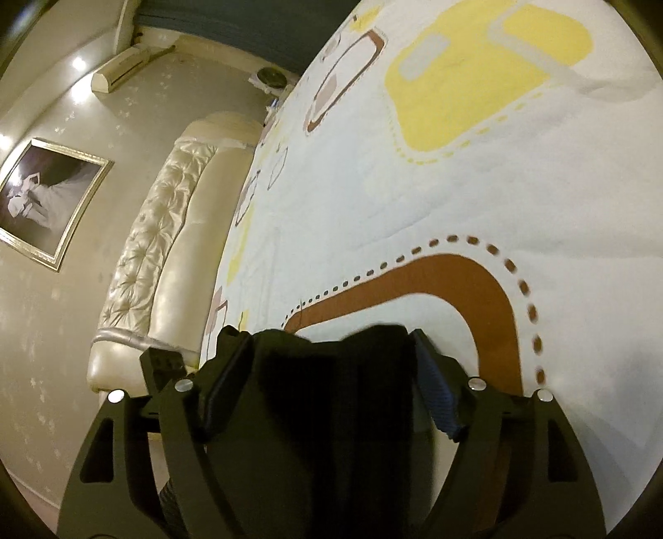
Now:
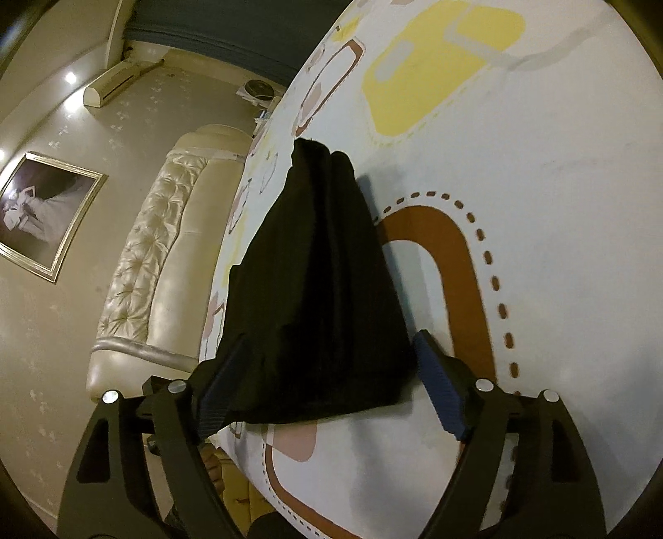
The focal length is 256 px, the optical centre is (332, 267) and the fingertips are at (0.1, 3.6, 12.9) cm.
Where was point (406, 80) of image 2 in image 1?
[441, 82]
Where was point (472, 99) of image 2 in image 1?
[532, 121]
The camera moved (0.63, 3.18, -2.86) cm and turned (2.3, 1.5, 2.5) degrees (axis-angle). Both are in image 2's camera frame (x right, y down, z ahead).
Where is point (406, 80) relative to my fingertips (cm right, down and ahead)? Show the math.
Match in image 1: (441, 82)
Lens distortion: too large to triangulate
Depth: about 18.4 cm
Right of the camera: about 7.0 cm
Down from the camera: about -17.5 cm
Offset = (right, down, depth) - fingertips = (7.0, -17.5, 18.4) - (0.1, 3.6, 12.9) = (6.9, -21.1, 5.5) cm
Between the fingers? no
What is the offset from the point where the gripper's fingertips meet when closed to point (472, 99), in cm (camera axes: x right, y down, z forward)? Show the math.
Match in image 1: (532, 121)
Lens distortion: too large to triangulate
Depth: about 11.5 cm
Right of the camera: about 8.7 cm
Down from the camera: about -10.5 cm
Offset = (right, down, depth) - fingertips = (8.7, -10.5, 11.5) - (0.1, 3.6, 12.9) = (8.6, -14.1, -1.4) cm
Between the fingers? no
